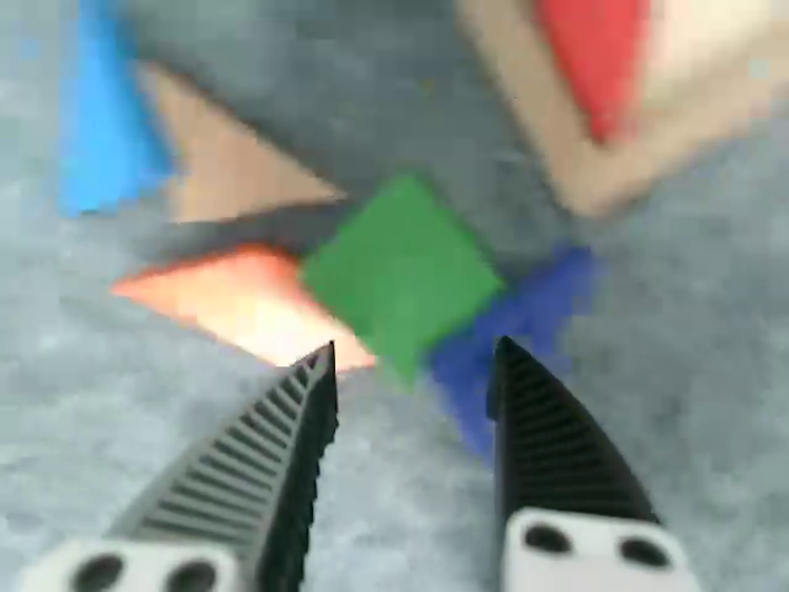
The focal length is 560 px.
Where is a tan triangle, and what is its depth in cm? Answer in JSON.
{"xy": [237, 175], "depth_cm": 11.9}
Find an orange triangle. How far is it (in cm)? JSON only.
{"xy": [244, 296], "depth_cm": 13.1}
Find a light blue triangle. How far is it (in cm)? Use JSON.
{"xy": [116, 159], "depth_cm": 11.6}
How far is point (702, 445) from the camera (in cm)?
16.0
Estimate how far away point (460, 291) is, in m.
0.13
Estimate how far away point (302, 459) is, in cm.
9.7
